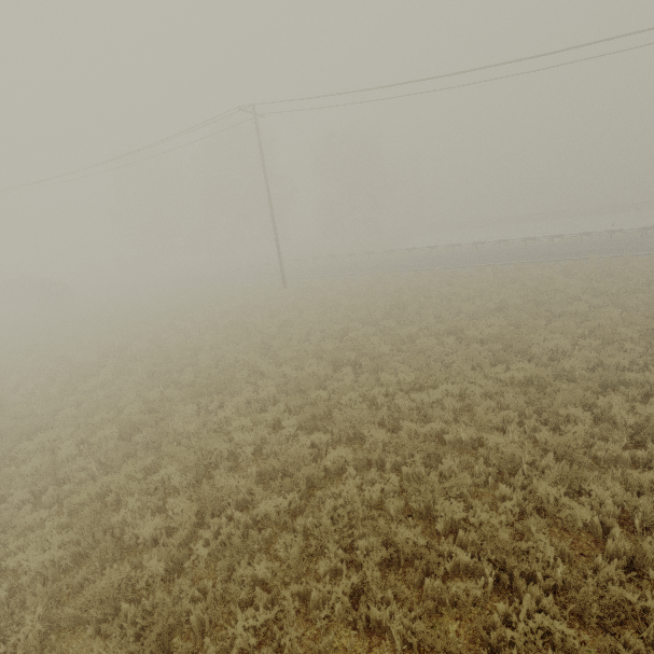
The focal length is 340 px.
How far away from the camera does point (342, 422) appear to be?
8288 millimetres

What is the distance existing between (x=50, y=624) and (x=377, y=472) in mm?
5587

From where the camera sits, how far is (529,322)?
12.6 m

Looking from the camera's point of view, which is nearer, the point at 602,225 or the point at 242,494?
the point at 242,494

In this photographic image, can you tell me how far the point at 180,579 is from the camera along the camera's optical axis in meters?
5.27

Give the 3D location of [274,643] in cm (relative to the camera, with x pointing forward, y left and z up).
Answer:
(437, 66, -395)

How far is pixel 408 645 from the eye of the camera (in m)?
4.36

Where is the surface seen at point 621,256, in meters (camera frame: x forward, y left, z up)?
(21.80, -18.51, 4.43)

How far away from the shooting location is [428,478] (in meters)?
6.01

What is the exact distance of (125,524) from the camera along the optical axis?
21.6ft

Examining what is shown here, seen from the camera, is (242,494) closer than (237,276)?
Yes

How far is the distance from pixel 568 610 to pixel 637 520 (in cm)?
195

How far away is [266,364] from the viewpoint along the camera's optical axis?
12821mm

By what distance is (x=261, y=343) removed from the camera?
1534 cm

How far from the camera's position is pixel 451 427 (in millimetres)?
7710

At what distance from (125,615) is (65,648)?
35.0 inches

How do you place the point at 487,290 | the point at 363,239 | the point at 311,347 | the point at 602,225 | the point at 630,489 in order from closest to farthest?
the point at 630,489 < the point at 311,347 < the point at 487,290 < the point at 602,225 < the point at 363,239

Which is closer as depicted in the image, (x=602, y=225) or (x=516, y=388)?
(x=516, y=388)

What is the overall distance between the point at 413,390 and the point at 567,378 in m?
4.24

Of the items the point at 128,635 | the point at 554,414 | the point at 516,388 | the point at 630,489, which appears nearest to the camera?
the point at 128,635

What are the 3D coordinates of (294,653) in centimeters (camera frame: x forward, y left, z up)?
(441, 41, -411)

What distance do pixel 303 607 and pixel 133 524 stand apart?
357cm
